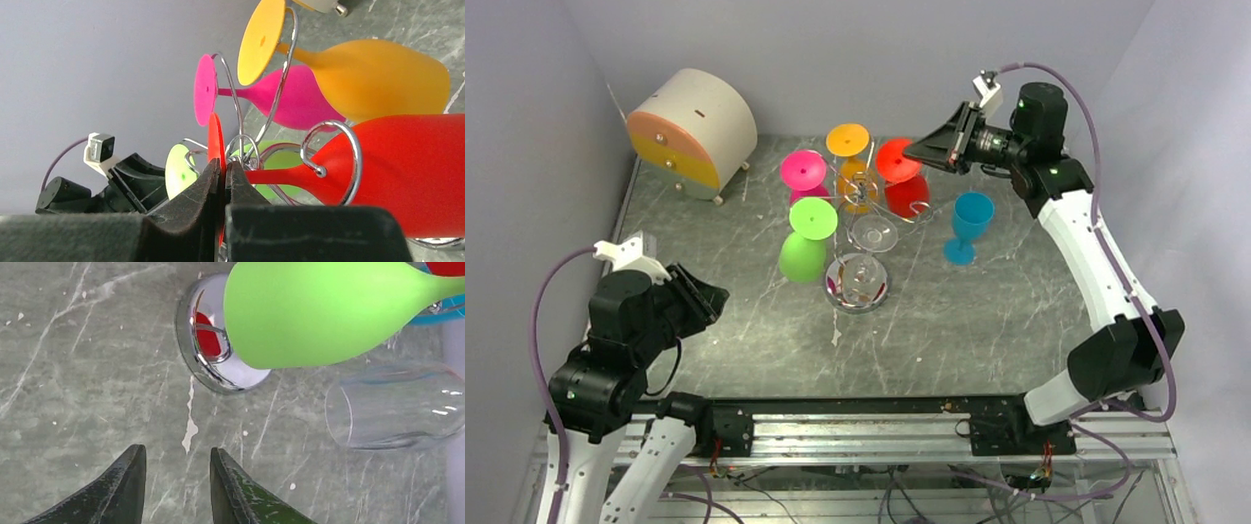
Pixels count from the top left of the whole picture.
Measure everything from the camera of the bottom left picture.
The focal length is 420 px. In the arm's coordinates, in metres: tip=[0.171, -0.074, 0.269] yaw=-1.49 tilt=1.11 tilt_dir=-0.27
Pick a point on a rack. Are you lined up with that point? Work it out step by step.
Rack: pixel (198, 347)
Where the gripper would land if lowered vertically: (20, 455)
Gap right in the picture: about 0.178 m
Gap up in the picture: about 0.119 m
Picture right, in the arm's axes = (cos(yaw), sin(yaw)) = (cos(-1.49), sin(-1.49)) = (0.081, -0.997)
Picture up, in the arm's axes = (-sin(yaw), cos(yaw)) = (0.997, 0.081)
Move = gap right * picture right + gap up * picture up = 0.178 * (0.081, -0.997) + 0.119 * (0.997, 0.081) = (0.133, -0.168) m
Target = tip + move = (0.171, -0.074) + (0.133, -0.168) = (0.304, -0.242) m
Distance to move = sqrt(0.133^2 + (-0.168)^2) = 0.214 m
Lined up (within 0.02 m)? 0.214 >= 0.02, so no
